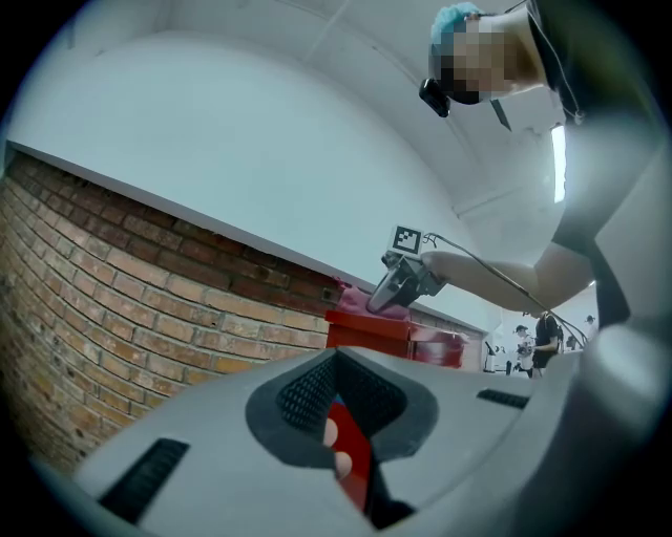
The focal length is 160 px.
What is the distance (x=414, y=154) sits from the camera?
1.374 m

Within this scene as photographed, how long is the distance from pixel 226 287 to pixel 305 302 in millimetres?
257

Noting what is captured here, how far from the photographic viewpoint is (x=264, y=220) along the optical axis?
0.375m

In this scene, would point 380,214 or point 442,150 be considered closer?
point 380,214

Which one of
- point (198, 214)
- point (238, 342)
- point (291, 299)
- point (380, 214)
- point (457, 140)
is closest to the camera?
point (198, 214)

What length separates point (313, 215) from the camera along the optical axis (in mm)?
468

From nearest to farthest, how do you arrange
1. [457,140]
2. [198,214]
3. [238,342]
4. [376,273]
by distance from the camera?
[198,214], [238,342], [376,273], [457,140]

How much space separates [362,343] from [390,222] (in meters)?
0.617

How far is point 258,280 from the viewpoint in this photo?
1.530ft

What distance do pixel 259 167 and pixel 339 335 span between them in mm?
498

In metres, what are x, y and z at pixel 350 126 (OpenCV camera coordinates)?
(0.079, -0.850, 0.755)

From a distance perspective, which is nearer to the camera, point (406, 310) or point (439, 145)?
point (406, 310)

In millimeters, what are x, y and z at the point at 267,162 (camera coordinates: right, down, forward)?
(-214, -329, 411)

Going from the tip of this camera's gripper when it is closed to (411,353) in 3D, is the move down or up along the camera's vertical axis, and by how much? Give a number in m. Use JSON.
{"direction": "down", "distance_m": 0.060}

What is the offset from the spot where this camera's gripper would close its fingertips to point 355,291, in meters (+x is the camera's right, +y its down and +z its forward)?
(0.032, -0.005, 0.224)

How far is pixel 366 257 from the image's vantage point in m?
0.564

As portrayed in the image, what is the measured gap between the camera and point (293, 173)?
459 mm

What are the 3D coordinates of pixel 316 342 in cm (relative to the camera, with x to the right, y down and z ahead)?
(-7.1, 26.1, 52.6)

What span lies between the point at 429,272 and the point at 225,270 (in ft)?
1.747

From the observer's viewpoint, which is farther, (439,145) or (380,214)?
(439,145)

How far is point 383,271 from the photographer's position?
604 mm

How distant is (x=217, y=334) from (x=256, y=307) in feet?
0.447

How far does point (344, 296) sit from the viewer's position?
333mm

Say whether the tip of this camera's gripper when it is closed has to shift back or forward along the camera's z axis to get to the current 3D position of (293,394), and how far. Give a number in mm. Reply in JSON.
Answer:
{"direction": "back", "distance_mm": 51}

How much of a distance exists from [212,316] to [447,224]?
6.125ft

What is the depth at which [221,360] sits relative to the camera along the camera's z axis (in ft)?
1.144

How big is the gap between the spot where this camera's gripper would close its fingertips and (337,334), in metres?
0.202
